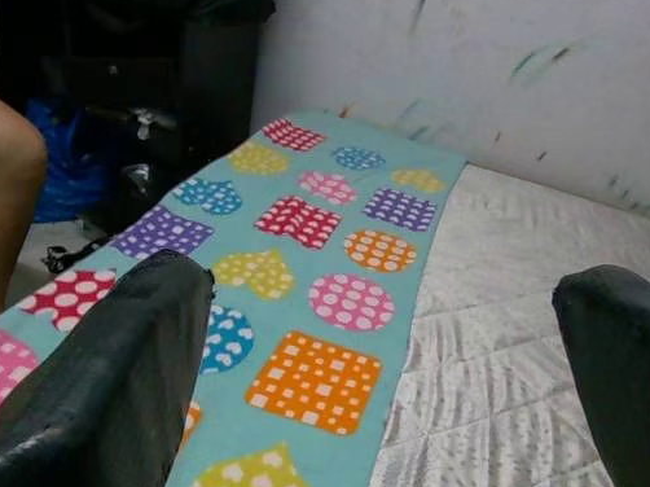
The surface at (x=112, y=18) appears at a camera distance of 109.8 centimetres.
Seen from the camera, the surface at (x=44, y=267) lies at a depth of 131.8 centimetres.
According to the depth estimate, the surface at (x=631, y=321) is 7.6 centimetres from the camera.
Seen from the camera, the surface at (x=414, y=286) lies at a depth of 84.6 centimetres.
